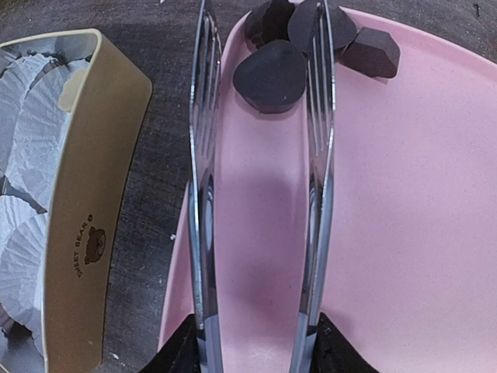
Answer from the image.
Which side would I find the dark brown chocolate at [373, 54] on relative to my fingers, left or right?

Right.

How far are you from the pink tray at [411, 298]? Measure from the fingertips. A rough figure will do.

Approximately 8 cm.

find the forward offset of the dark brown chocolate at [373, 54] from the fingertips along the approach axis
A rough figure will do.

Approximately 5 cm.

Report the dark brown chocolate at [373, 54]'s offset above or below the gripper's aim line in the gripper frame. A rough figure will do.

Up: 10 cm.

